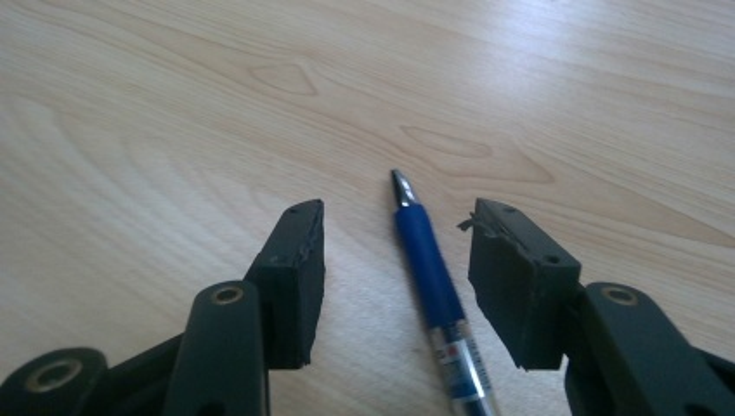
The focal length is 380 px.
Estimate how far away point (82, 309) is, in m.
0.11
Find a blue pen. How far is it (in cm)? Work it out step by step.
Pixel: (449, 335)
Edge pixels: (420, 300), (453, 289)
Size in pixels = sqrt((453 - 420)**2 + (300 - 289)**2) = 35 px
Real size ~ 1.1 cm
Depth = focal length * real size / size in pixels = 380 * 1.1 / 35 = 11.9 cm
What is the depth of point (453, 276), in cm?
12.4
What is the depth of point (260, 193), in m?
0.13
